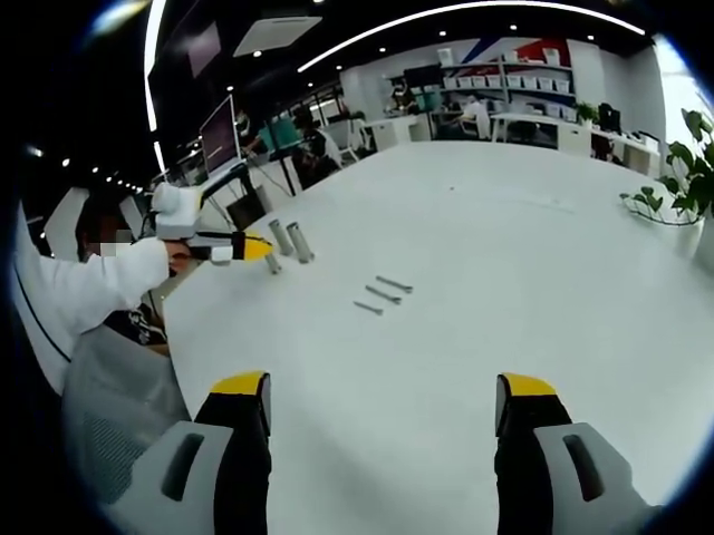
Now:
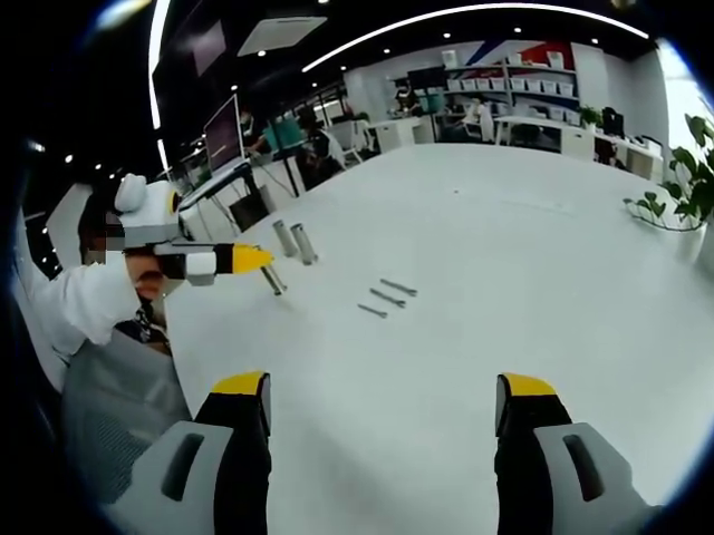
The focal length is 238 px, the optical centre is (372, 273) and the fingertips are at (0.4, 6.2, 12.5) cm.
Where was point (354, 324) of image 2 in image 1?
[350, 321]
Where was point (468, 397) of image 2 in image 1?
[463, 395]
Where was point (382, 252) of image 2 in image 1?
[377, 249]
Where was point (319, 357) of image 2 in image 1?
[315, 354]
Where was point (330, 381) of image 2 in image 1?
[326, 378]
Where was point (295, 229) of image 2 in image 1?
[290, 228]
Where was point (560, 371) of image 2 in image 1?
[558, 370]
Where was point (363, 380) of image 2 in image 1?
[358, 378]
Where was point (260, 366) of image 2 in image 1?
[259, 365]
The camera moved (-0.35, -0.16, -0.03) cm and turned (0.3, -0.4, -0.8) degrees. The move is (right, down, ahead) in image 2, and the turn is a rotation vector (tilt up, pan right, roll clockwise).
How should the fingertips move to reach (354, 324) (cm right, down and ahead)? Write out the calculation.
In image 1: (350, 321)
Lens distortion: small
Without the rotation = (350, 321) rotated by (-0.3, 0.4, 0.8) degrees = (351, 322)
Shift in x = 351 - 354 = -3 px, too small to triangulate
Depth ≈ 24.8 cm
Right of the camera = (x - centre x) × depth / focal length = (354 - 372) × 24.8 / 238 = -1.9 cm
Down from the camera = (y - centre y) × depth / focal length = (324 - 273) × 24.8 / 238 = 5.3 cm
Offset = (right, down, depth) - fingertips = (-1.9, 5.3, 24.8) - (0.4, 6.2, 12.5) = (-2.3, -0.9, 12.3) cm
If I closed now, would that point be between the fingertips? no
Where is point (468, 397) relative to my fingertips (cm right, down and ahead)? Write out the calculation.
In image 1: (463, 395)
Lens distortion: too large to triangulate
Depth ≈ 15.7 cm
Right of the camera ≈ 7.5 cm
Down from the camera ≈ 9.8 cm
Offset = (right, down, depth) - fingertips = (7.5, 9.8, 15.7) - (0.4, 6.2, 12.5) = (7.1, 3.6, 3.2) cm
If I closed now, would that point be between the fingertips? no
